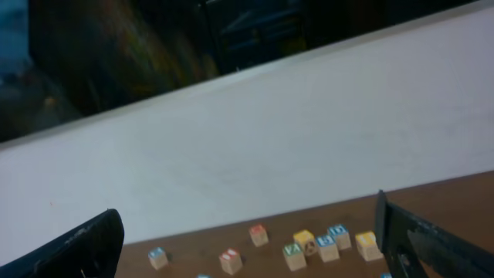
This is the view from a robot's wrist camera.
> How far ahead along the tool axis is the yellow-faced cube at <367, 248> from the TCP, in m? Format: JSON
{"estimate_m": 0.228}
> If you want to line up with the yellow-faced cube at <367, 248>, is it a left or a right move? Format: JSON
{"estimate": "right"}
